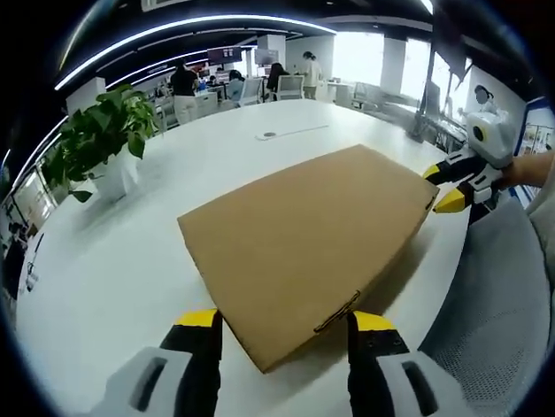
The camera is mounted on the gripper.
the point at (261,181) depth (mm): 193
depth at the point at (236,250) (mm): 129
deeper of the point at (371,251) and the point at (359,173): point at (359,173)
